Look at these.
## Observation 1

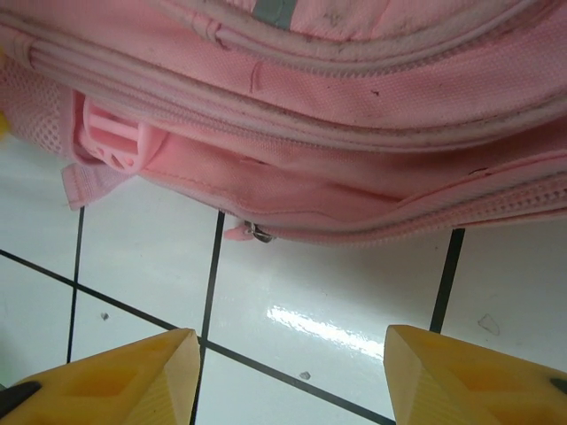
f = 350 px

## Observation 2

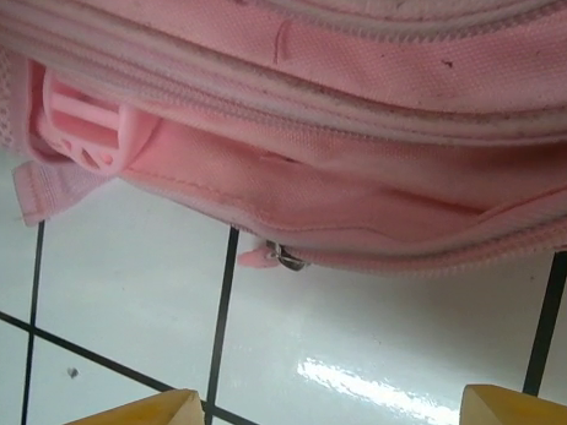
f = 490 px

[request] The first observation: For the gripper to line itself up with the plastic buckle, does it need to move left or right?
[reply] left
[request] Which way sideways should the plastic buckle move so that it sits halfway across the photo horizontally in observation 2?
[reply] right
